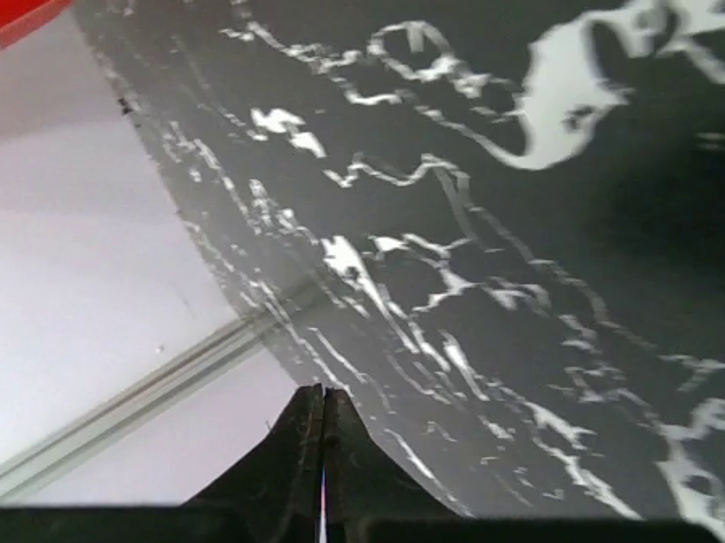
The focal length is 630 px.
### From where this photo was taken, how far away is pixel <496, 345>?
Approx. 6.2 inches.

### From this vantage point, how far off is pixel <346, 97>?
Approx. 6.2 inches.

### Depth of pixel <475, 322> from the viewer?
Approx. 6.4 inches.

### Estimate the distance that separates pixel <611, 162> and pixel <649, 252>.
Approx. 0.6 inches.

### does pixel <611, 162> exceed 1 inch in distance from the camera
Return a boolean.
True

### Please tell me the depth of pixel <218, 199> as seen from the camera.
Approx. 15.3 inches.

